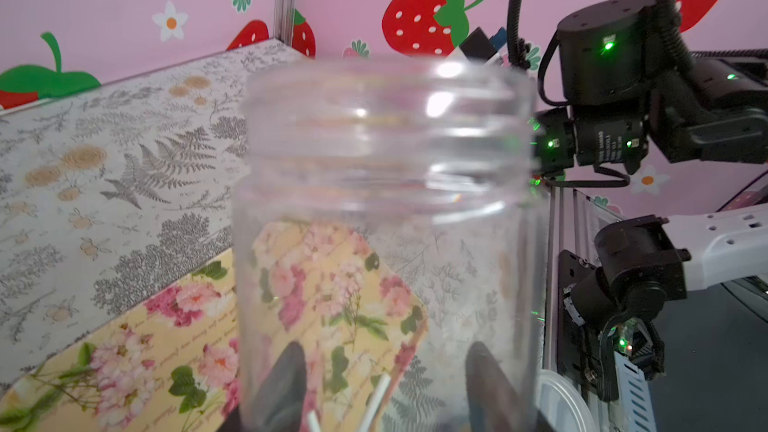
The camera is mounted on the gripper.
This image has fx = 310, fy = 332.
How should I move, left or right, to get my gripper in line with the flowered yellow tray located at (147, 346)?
left

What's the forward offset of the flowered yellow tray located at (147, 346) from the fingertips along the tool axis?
114 mm

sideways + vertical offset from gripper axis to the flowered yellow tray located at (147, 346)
left: 207 mm and down: 154 mm

